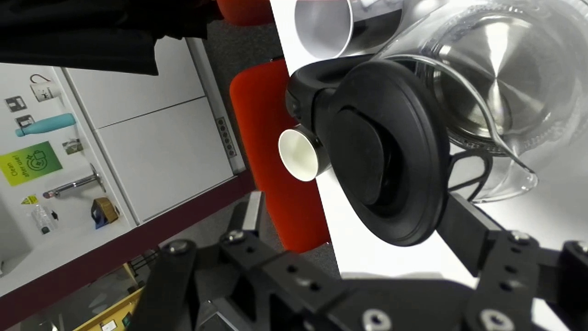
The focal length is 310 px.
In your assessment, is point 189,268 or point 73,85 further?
point 73,85

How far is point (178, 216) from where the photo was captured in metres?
2.036

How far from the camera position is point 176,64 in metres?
1.976

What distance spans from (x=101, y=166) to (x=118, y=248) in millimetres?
489

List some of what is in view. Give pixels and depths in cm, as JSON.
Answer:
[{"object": "yellow-green poster", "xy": [31, 163], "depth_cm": 195.4}]

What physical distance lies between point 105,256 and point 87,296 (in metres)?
3.984

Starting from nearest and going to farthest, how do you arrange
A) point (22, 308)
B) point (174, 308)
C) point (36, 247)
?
point (174, 308) → point (22, 308) → point (36, 247)

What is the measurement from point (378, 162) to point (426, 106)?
0.146ft

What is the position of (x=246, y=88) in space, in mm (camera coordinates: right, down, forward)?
(-91, -164, 672)

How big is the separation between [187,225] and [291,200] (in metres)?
1.517

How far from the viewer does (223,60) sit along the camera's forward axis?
6.611 ft

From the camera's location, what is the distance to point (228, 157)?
2258 millimetres

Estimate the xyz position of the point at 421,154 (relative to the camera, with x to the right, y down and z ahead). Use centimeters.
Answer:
(7.2, -0.6, 17.2)

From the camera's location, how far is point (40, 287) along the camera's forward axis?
1637 mm

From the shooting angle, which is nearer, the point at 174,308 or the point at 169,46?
the point at 174,308

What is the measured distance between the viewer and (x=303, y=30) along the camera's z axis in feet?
1.252

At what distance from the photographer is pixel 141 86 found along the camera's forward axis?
1.846m

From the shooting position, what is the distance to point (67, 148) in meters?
2.049
